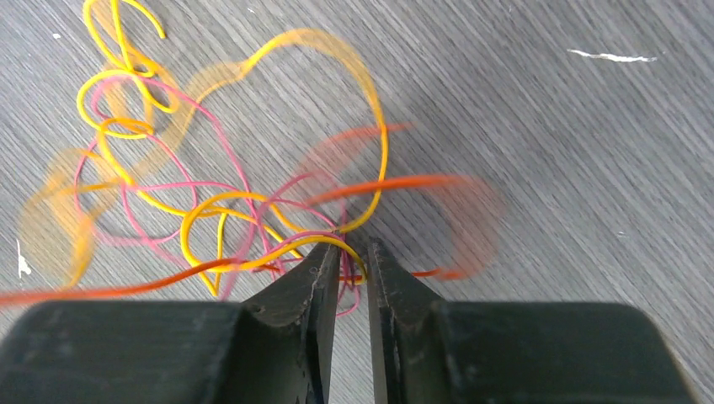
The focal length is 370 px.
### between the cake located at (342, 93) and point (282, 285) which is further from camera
I'd need a view that shows the cake, and this one doesn't.

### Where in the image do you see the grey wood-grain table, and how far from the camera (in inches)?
(547, 168), 5.1 in

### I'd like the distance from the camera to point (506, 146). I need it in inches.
5.2 in.

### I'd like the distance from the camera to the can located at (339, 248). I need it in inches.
I don't see a can.

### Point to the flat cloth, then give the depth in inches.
I can't spot any flat cloth.

